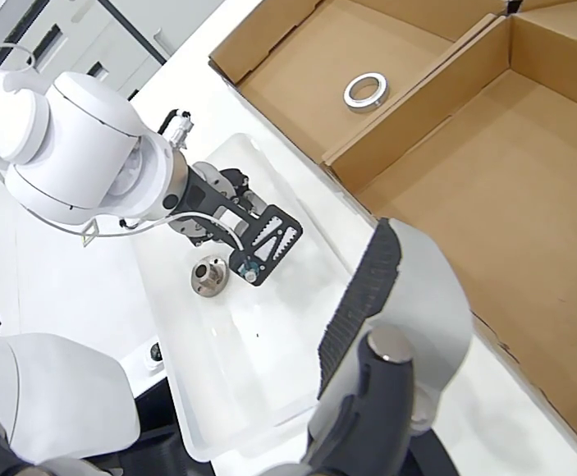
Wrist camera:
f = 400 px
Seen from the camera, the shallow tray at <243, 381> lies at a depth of 17.4 in.
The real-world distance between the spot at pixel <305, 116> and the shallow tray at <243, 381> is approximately 13.8 in.
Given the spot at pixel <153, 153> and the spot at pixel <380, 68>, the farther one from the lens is the spot at pixel <380, 68>.
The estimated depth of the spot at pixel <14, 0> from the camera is 34.2 in.
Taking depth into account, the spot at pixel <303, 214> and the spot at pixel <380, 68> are 8.4 in apart.
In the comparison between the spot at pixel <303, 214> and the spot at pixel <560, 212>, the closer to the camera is the spot at pixel <560, 212>.
